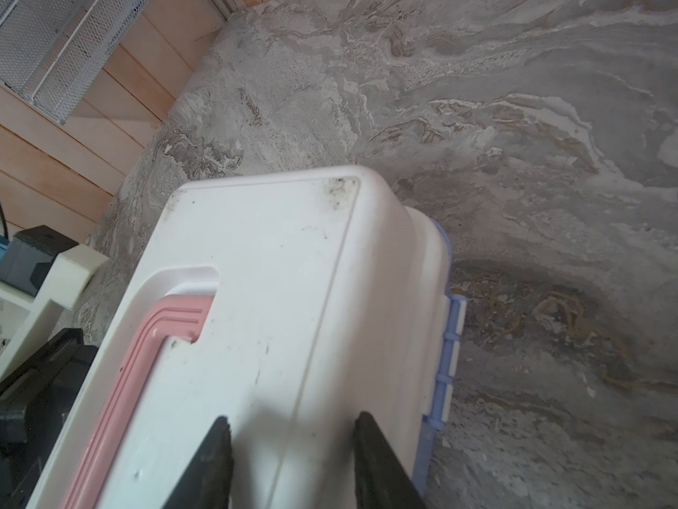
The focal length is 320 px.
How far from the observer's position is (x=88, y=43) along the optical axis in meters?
0.435

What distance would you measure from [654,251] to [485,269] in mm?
71

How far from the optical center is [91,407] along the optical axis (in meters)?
0.127

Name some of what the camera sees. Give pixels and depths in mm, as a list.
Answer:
- lid (272, 249): 112 mm

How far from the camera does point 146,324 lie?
0.441ft

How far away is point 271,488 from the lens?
0.079m

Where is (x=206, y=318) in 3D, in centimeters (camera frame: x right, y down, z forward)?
(-5.1, 2.3, 11.4)

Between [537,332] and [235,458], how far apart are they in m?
0.167

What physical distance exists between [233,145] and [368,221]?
36.9 cm

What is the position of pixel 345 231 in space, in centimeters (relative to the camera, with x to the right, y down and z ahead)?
(0.1, -0.7, 10.2)

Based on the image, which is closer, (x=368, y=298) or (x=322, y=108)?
(x=368, y=298)

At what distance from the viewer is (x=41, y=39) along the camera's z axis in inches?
16.96

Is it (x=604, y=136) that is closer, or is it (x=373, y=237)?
(x=373, y=237)

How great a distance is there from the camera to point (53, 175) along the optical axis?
53.1cm

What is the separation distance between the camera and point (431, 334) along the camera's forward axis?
0.124 meters

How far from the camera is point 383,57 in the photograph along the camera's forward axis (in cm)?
33.9

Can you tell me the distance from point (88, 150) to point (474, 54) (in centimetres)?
67.5

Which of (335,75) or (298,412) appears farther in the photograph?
(335,75)
